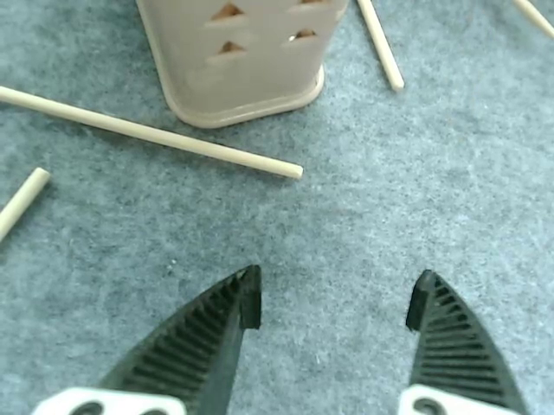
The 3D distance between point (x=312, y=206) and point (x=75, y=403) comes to 0.116 meters.
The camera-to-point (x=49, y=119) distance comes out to 0.161 meters.
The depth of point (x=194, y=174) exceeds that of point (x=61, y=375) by 0.028 meters.
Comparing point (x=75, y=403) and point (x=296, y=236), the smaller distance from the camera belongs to point (x=75, y=403).
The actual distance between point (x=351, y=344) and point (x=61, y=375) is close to 0.105 meters.
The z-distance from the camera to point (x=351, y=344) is 0.155 meters.
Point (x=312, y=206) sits 0.168 meters from the camera.
